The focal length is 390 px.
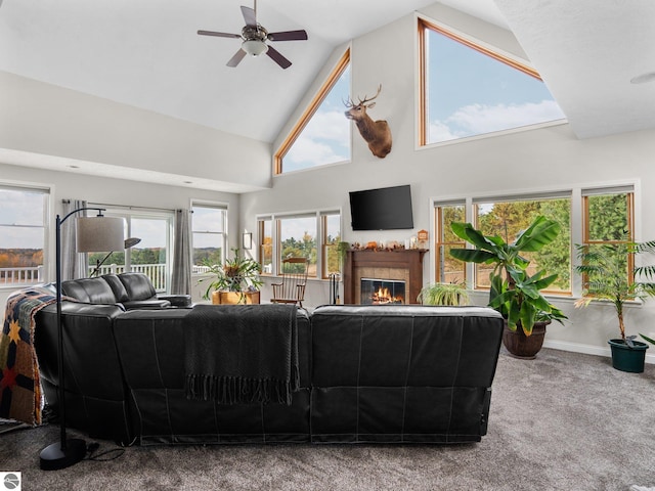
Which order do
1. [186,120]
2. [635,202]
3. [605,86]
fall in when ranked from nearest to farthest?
[605,86]
[635,202]
[186,120]

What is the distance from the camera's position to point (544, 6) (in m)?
2.21

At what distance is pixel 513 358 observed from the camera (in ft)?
14.8

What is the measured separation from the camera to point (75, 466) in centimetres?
220

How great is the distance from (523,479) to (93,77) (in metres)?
6.70

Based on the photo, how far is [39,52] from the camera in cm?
503

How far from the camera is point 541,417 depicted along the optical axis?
289 cm

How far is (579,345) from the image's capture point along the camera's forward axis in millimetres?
4762

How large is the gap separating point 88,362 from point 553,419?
318 centimetres

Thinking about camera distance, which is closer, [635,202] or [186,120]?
[635,202]

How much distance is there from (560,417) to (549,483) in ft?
3.25

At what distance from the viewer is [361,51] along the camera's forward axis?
22.5 feet

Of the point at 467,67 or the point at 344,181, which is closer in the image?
the point at 467,67

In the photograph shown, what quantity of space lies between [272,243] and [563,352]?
5576mm

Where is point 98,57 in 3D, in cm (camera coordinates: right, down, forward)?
(-317, -260, 541)

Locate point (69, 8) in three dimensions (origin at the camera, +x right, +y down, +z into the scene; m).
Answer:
(-3.16, -2.89, 4.77)

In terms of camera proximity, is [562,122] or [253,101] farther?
[253,101]

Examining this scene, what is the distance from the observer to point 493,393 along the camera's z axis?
135 inches

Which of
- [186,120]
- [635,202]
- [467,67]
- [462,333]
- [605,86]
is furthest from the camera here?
[186,120]

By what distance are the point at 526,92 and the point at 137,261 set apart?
708 cm

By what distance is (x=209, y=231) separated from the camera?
8.53 metres

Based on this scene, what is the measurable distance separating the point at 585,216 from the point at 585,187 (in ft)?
1.15

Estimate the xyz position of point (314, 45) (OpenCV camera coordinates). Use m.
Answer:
(-0.23, -3.59, 7.01)
